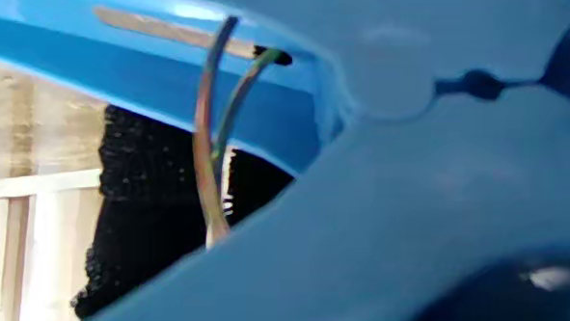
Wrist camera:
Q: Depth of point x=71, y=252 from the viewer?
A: Estimated at 573 mm.
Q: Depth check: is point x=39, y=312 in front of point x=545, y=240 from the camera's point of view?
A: no
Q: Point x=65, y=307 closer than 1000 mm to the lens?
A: yes
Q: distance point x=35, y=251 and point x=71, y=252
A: I get 39 mm.
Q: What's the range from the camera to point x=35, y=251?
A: Depth: 583 mm.
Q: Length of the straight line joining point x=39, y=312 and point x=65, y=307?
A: Around 28 mm.
